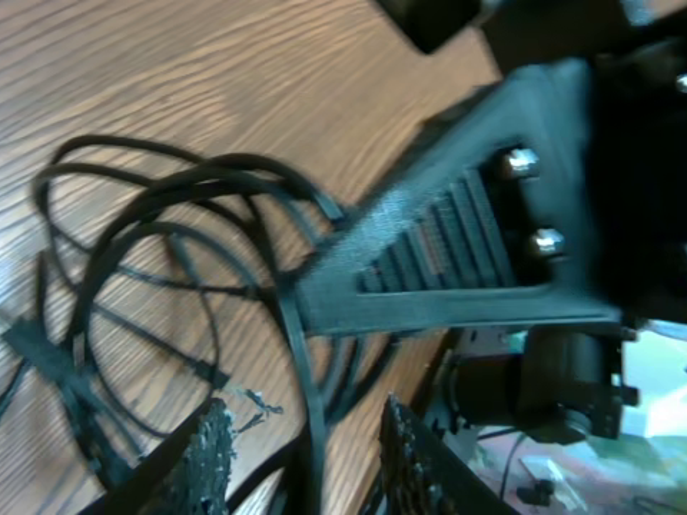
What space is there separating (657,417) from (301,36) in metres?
0.439

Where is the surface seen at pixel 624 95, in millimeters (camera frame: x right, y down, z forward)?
(64, -37, 111)

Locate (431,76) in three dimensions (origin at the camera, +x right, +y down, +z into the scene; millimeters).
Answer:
(113, -236, 614)

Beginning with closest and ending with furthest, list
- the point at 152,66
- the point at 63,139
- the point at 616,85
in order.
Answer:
the point at 616,85 → the point at 63,139 → the point at 152,66

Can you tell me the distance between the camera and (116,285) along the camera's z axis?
0.293 meters

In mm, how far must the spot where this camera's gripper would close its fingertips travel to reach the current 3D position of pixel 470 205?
66

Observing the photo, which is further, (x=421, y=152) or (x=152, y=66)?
(x=152, y=66)

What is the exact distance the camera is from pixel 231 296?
345mm

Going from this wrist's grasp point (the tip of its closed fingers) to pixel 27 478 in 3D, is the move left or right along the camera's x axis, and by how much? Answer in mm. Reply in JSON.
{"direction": "left", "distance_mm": 163}

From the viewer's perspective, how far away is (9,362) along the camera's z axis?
9.63 inches

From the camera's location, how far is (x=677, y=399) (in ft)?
1.021

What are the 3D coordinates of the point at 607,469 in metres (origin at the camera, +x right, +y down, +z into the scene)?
(0.733, 0.594, 1.339)

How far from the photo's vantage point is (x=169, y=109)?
350mm

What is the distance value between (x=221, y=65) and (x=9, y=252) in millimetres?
231

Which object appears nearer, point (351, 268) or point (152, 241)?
point (351, 268)

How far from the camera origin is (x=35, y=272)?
26.4 centimetres

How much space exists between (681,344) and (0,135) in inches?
18.36

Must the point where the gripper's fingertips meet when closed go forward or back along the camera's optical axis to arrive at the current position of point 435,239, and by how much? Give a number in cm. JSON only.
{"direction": "forward", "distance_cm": 2.5}

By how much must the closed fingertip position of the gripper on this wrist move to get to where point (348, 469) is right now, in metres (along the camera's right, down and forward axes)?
(0.011, 0.139, 0.282)

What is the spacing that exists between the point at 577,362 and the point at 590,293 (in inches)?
10.16

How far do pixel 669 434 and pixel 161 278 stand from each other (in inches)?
13.87

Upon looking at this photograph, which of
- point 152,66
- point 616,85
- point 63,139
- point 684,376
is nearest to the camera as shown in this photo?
point 616,85

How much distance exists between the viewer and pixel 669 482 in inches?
49.03

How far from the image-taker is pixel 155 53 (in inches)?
13.93

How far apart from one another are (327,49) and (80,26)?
0.248 m

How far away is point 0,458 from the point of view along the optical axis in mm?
232
